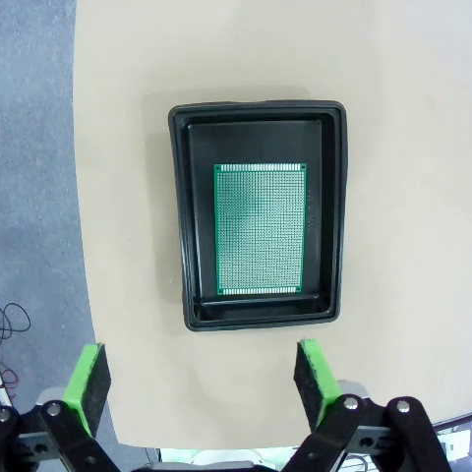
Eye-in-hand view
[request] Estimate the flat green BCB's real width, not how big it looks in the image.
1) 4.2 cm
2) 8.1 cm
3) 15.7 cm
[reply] 2
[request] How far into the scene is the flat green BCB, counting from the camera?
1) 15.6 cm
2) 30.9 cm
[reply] 2
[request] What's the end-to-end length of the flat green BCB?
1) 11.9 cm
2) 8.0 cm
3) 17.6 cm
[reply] 1
